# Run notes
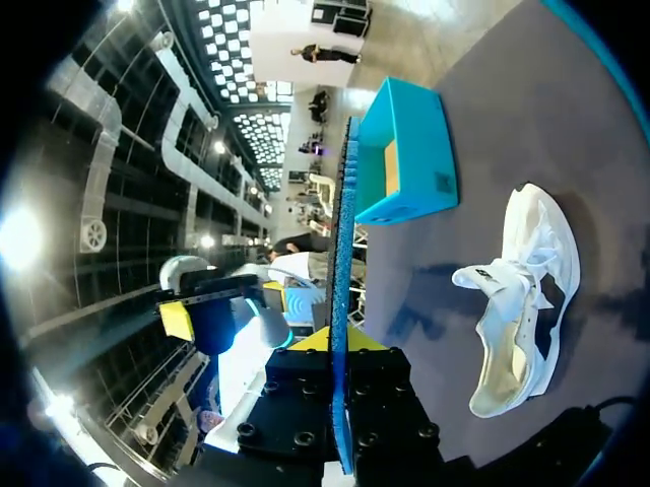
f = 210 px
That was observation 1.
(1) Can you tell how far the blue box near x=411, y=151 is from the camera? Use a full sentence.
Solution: The depth of the blue box near x=411, y=151 is 35 cm.
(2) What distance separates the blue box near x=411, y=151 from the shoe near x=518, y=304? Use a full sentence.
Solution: The 3D distance between the blue box near x=411, y=151 and the shoe near x=518, y=304 comes to 32 cm.
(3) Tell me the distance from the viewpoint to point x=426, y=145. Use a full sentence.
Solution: The camera's distance to point x=426, y=145 comes out to 36 cm.
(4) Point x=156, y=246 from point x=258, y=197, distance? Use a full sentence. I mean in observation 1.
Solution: As the crow flies, point x=156, y=246 to point x=258, y=197 is 411 cm.
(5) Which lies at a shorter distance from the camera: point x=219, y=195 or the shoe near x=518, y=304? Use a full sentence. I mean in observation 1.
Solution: In the comparison between point x=219, y=195 and the shoe near x=518, y=304, the closer to the camera is the shoe near x=518, y=304.
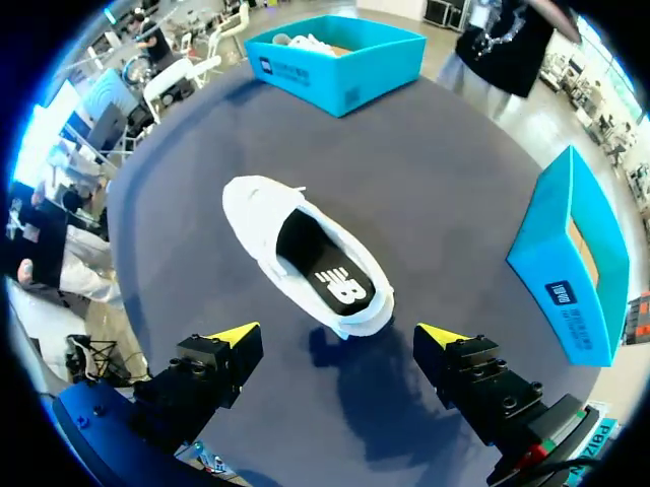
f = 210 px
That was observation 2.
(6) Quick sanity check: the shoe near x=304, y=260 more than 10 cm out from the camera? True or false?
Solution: True
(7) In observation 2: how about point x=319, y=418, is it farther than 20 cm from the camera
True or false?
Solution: True
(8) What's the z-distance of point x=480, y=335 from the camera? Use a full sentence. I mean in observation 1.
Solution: The camera's distance to point x=480, y=335 comes out to 19 cm.
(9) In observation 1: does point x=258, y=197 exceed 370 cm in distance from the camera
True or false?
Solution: True
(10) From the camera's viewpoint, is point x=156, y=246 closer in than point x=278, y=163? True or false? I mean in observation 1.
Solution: True
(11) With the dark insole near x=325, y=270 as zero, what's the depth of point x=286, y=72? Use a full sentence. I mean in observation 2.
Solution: Compared with the dark insole near x=325, y=270, point x=286, y=72 is farther from the lens by 8 cm.
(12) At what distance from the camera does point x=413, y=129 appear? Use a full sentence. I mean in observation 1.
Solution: The distance from the camera to point x=413, y=129 is 36 cm.
